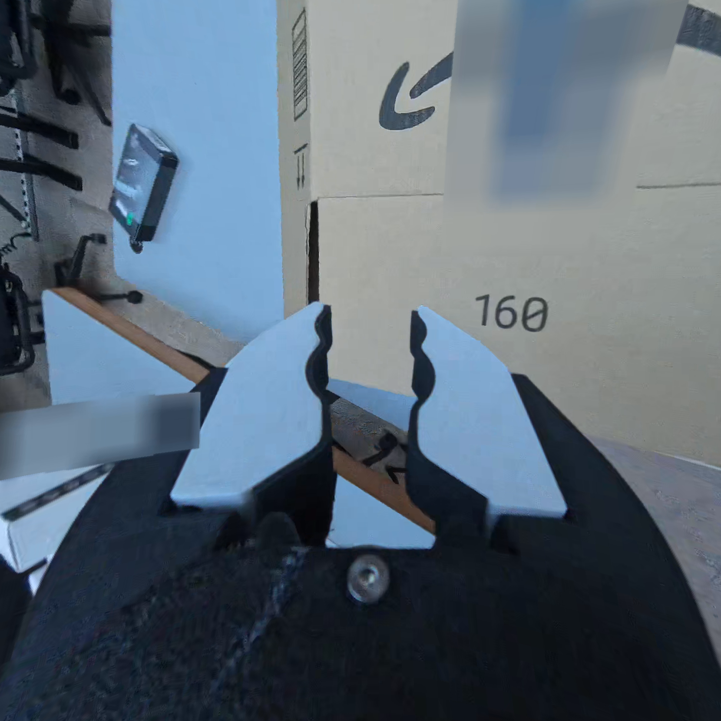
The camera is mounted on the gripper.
closest to lens, the spot at <622, 430> or the pale table near <197, 102> - the spot at <622, 430>
camera range to the spot at <508, 272> - 20.3 cm
depth reading for the spot at <564, 328> - 19.8 cm
the spot at <181, 277> depth estimate - 55.1 cm
